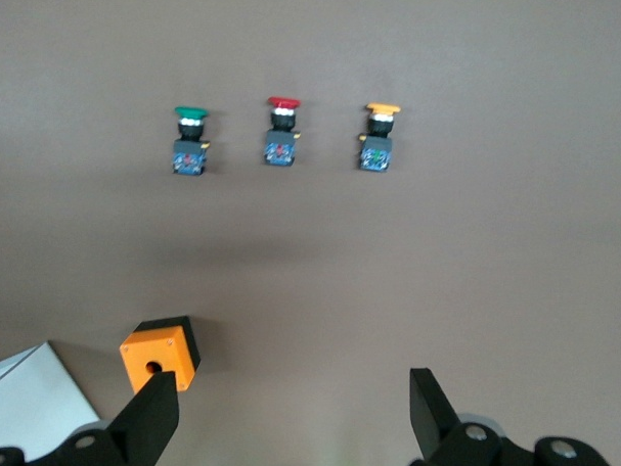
**Question:** Of the surface at 405,436 and the surface at 516,109, which sits deeper in the scene?
**Answer:** the surface at 405,436

**Question:** Find the depth of the surface at 357,13. Measure in cm.
**Answer:** approximately 45.4 cm

**Question:** Find the depth of the surface at 438,368. Measure in cm.
**Answer:** approximately 58.0 cm

**Question:** Determine whether the surface at 552,244 is positioned at a distance of less than 97 cm from the camera. Return a boolean.
**Answer:** true

